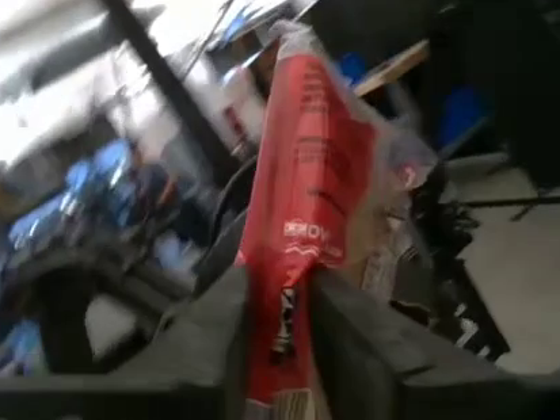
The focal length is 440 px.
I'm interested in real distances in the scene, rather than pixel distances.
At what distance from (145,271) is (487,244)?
2.086 meters

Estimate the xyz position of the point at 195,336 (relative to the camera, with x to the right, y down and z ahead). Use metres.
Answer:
(-0.013, 0.020, 0.067)

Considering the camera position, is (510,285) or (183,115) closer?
(183,115)

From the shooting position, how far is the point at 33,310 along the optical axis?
375 mm

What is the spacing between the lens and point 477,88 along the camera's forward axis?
2281mm

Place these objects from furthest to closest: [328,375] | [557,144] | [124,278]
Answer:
[557,144]
[124,278]
[328,375]

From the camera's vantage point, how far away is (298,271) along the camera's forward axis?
0.319 ft

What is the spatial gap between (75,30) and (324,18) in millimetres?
1823

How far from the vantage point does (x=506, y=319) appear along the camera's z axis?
163.6cm

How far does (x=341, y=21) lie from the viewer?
3.059m

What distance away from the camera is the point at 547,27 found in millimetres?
1872

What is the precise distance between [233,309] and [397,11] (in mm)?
2969

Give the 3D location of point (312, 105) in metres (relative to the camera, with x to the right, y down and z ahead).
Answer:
(0.008, -0.026, 0.109)

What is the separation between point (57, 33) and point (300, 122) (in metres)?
3.627

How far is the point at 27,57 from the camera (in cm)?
303.5

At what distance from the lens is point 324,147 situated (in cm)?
10.7

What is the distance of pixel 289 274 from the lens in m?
0.097

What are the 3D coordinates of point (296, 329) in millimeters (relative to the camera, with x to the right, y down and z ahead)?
(3, 26, 95)

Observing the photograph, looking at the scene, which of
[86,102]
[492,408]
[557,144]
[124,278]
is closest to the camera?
[492,408]

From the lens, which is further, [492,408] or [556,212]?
[556,212]

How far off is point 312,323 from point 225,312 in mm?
26

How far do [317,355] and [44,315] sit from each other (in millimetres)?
371

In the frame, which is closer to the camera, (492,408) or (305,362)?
(492,408)
